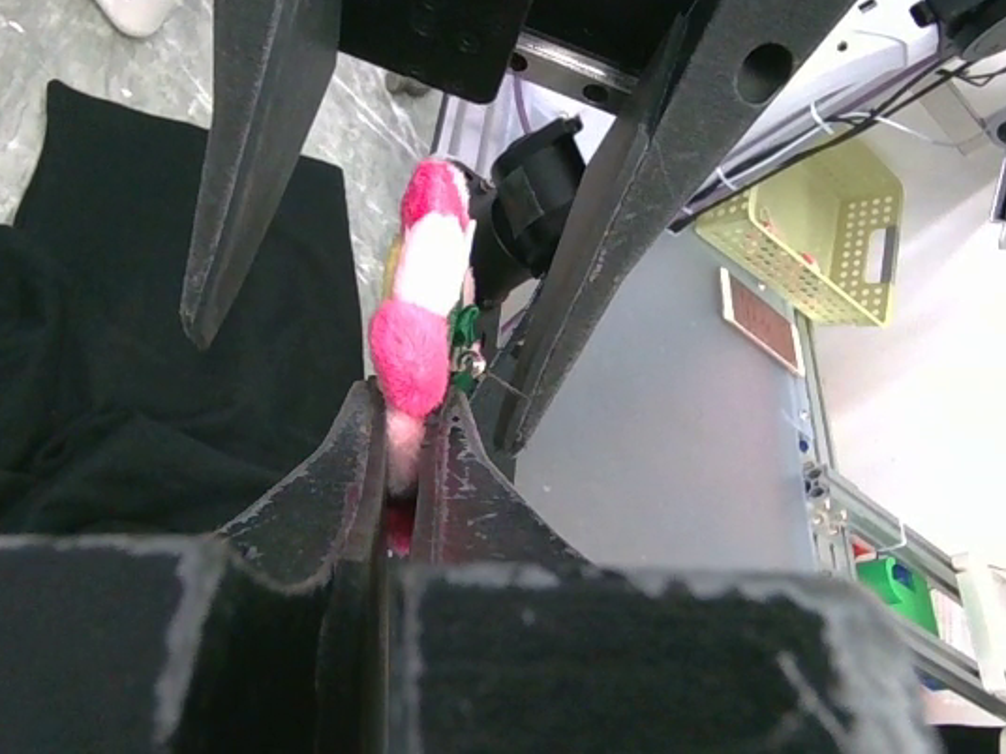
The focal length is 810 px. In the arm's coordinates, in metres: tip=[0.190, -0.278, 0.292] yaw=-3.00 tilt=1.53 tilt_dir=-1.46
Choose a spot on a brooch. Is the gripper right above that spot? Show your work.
Brooch: at (425, 304)
Where the gripper would land: (26, 665)
Offset right in the picture ≈ -0.015 m (as if seen from straight overhead; perspective puts the point's pixel right of the landing spot)
Offset up in the picture ≈ 0.003 m
Picture right, in the arm's axes = (cos(yaw), sin(yaw)) = (cos(-3.00), sin(-3.00)) = (-0.990, -0.141)
Picture up, in the arm's axes = (-sin(yaw), cos(yaw)) = (0.141, -0.990)
Move = offset right · picture right + offset up · picture up = -0.015 · (-0.990, -0.141) + 0.003 · (0.141, -0.990) = (0.015, -0.001) m
New position = tip + move = (0.190, -0.278) + (0.015, -0.001) = (0.205, -0.279) m
Length of the move = √(0.015² + (-0.001)²) = 0.015 m
Lined up (within 0.02 m)? 0.015 < 0.02, so yes
